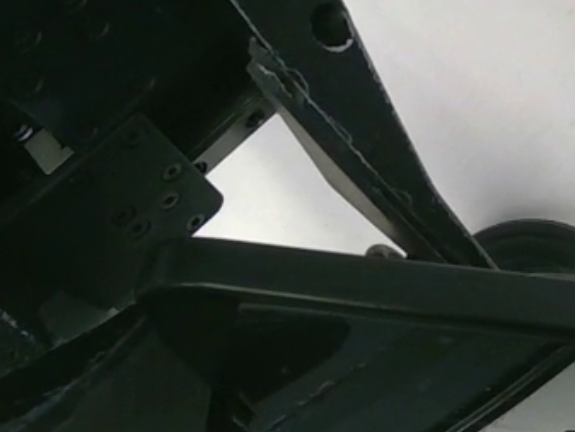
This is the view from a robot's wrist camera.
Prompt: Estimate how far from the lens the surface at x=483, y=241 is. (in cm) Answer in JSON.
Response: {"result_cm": 35.4}

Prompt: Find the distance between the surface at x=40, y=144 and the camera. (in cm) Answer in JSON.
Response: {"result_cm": 15.4}

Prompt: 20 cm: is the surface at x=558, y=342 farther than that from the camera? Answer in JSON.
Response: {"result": false}

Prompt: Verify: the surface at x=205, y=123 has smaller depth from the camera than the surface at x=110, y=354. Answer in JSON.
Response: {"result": false}

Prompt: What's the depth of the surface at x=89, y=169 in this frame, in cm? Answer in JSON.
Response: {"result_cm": 15.6}

